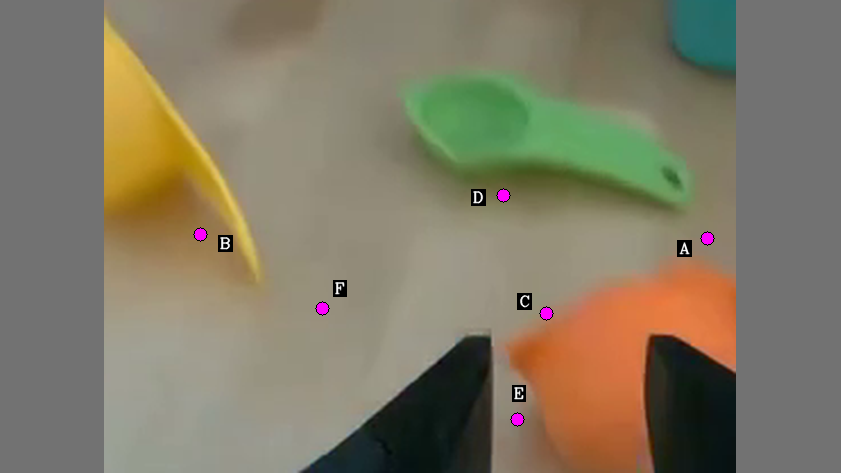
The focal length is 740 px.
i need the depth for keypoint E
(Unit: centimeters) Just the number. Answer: 25.2
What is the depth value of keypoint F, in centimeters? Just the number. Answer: 28.4
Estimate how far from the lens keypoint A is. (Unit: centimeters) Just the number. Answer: 30.5
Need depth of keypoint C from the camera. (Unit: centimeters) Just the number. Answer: 28.0
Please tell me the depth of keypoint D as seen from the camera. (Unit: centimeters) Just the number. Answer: 32.2
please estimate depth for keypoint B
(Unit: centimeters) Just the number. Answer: 30.9
